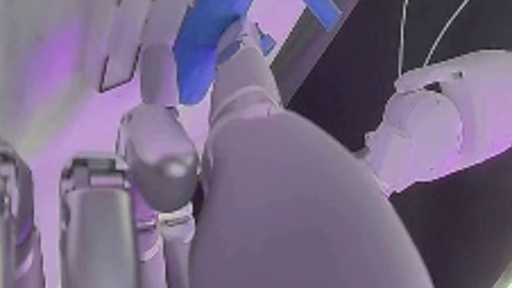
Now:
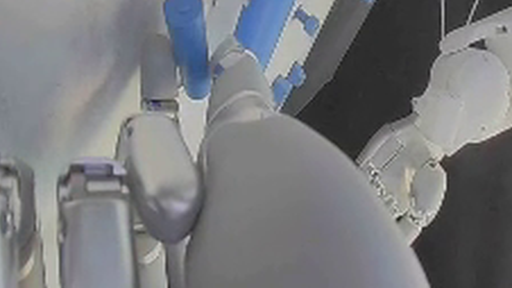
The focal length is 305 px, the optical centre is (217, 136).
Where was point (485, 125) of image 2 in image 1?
[435, 166]
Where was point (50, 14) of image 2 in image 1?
out of view
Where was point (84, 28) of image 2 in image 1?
[1, 2]
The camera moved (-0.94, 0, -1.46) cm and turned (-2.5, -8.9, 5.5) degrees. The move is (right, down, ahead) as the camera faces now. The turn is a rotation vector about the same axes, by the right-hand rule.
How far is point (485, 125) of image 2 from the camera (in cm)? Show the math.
Same point in image 1: (435, 166)
Lens distortion: too large to triangulate
Estimated depth: about 25.5 cm
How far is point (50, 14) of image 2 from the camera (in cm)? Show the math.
Same point in image 1: out of view, so can't triangulate
Estimated depth: about 8.3 cm
